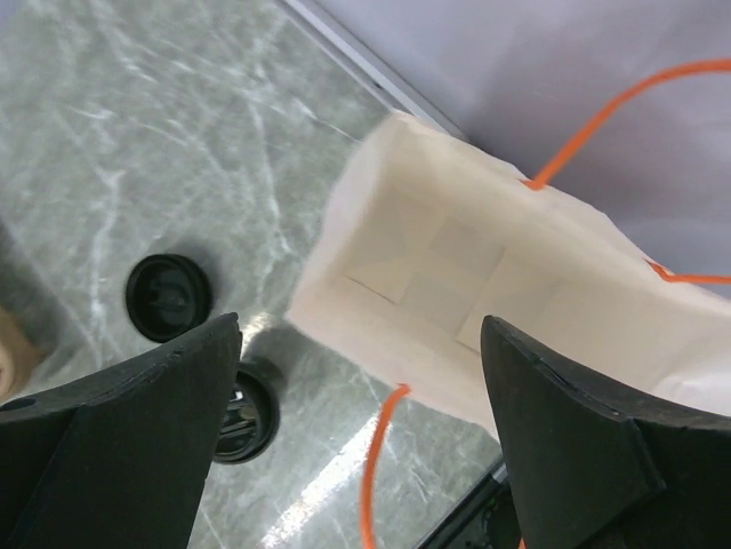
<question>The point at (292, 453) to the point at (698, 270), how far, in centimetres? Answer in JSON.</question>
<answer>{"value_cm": 43.1}</answer>
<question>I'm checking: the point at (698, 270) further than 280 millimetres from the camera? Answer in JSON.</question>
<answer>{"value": true}</answer>
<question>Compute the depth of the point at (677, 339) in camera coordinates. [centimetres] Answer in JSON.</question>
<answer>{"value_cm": 24.6}</answer>
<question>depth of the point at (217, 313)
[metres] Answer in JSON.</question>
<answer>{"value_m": 0.483}</answer>
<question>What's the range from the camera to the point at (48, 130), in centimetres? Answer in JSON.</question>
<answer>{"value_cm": 47.8}</answer>
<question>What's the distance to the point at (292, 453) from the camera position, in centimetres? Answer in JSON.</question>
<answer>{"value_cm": 48.8}</answer>
